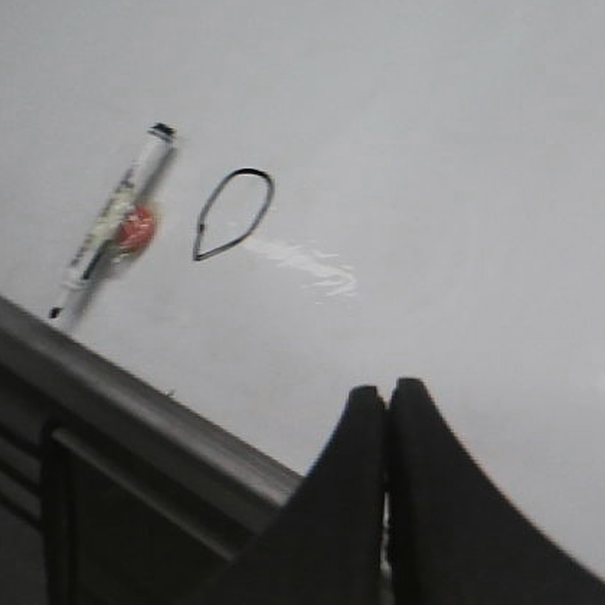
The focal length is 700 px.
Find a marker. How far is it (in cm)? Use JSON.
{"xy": [159, 147], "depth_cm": 45.3}
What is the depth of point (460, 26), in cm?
41.4
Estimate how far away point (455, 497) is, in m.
0.08
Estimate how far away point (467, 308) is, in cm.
36.3
